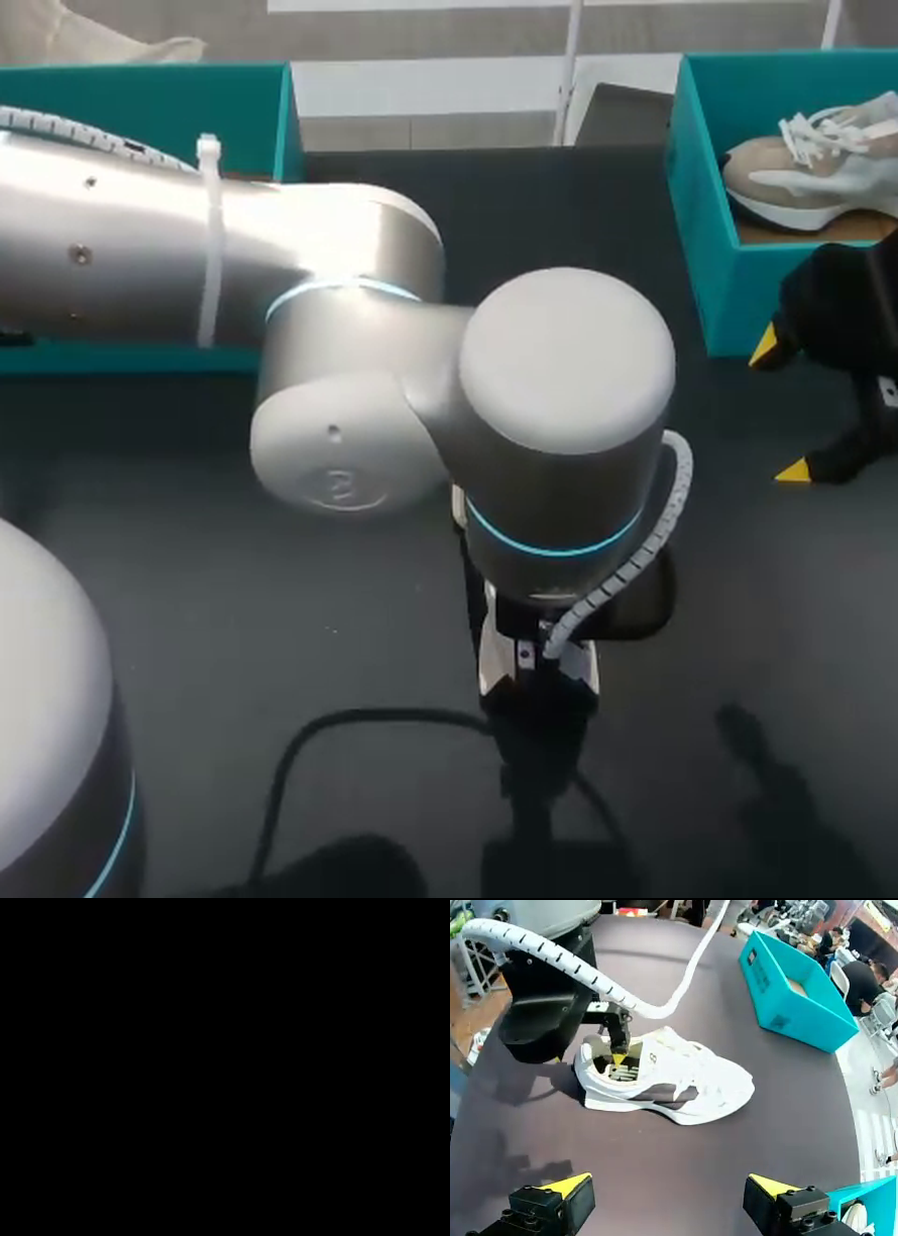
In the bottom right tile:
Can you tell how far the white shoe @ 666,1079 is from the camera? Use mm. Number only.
275
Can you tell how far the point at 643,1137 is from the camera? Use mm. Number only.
314
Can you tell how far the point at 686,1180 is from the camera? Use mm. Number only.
292
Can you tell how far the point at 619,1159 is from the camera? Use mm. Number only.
289
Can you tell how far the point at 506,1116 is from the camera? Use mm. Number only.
274
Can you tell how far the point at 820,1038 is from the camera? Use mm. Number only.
503
